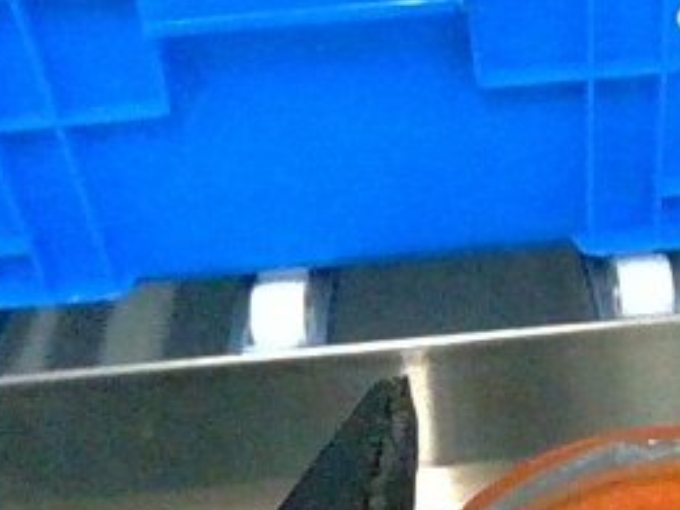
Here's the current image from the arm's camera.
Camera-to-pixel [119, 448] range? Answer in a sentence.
The range from the camera to pixel [119, 448] is 380 mm.

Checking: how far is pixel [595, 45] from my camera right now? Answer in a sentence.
Along the camera's viewing axis, pixel [595, 45] is 349 mm out.

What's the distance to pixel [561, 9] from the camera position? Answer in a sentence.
In camera coordinates, pixel [561, 9] has a depth of 342 mm.

